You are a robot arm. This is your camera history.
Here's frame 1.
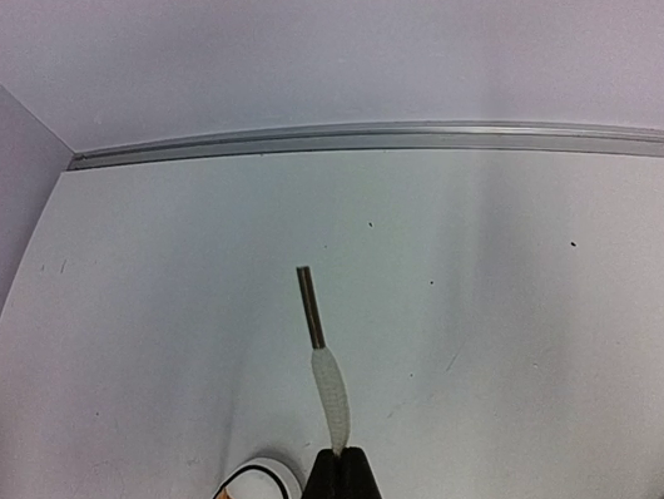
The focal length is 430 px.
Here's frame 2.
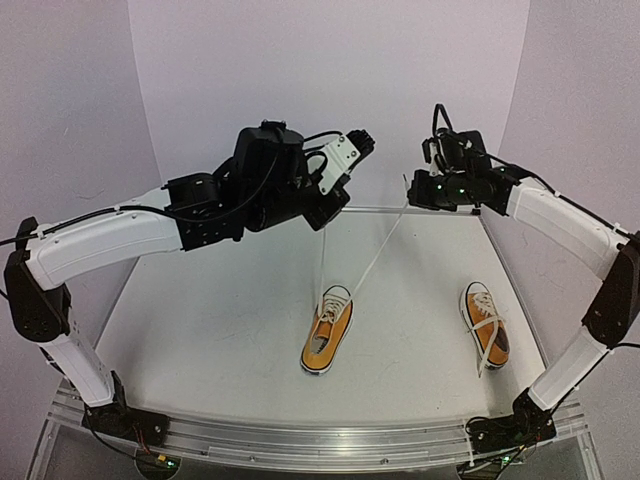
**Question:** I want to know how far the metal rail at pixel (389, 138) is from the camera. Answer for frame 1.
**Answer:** 502 mm

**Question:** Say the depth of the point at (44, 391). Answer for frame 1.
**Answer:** 497 mm

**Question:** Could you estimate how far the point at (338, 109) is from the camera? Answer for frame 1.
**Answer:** 519 mm

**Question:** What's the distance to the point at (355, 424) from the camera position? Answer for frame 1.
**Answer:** 363 mm

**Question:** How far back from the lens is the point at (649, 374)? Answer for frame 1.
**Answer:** 292 mm

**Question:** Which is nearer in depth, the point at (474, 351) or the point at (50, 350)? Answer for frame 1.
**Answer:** the point at (474, 351)

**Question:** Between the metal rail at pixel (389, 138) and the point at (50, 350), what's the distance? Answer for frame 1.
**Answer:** 553 mm

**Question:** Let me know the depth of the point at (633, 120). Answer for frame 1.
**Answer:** 398 mm

